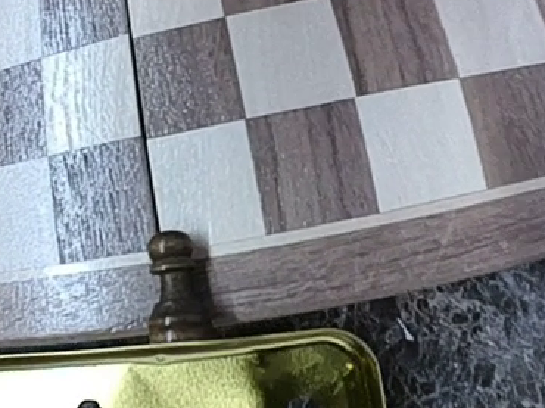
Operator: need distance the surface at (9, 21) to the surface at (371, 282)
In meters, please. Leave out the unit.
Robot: 0.132
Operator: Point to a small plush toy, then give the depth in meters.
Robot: not found
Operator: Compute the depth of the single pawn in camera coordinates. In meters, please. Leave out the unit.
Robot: 0.120
